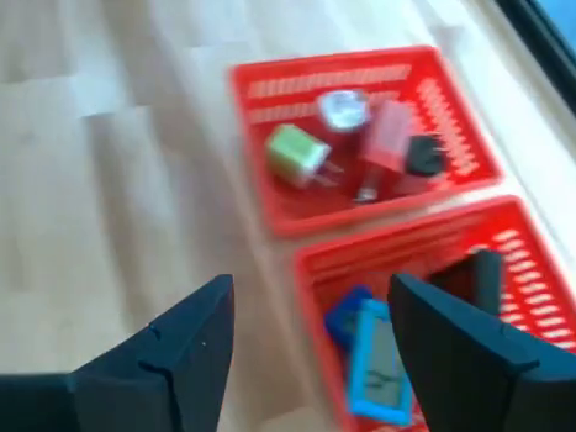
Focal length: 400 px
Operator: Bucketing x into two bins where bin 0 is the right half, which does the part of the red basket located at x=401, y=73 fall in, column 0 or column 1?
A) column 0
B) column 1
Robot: A) column 0
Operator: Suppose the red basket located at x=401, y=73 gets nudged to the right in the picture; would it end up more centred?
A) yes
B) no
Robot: B) no
